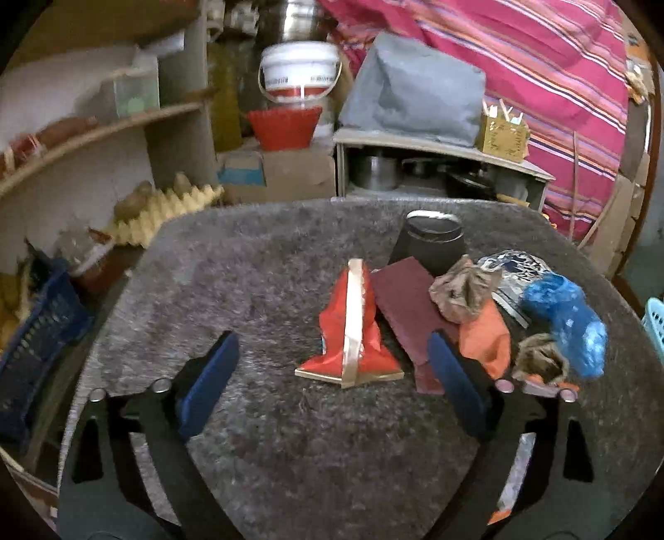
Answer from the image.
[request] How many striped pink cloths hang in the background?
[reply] There is one striped pink cloth.
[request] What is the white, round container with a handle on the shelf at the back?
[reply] A plastic bucket
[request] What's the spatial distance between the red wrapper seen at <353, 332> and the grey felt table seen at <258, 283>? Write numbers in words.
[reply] fourteen centimetres
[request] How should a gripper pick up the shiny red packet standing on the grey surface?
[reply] Grip it gently by its sides so it isn't crushed or torn.
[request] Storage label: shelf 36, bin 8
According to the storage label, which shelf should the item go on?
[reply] It should go on shelf 36.
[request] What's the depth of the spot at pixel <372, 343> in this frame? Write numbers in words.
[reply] seventeen centimetres
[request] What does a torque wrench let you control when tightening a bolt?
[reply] It lets you control how much turning force is applied to the bolt.
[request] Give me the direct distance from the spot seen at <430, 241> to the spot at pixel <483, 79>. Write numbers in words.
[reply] seventy-nine centimetres
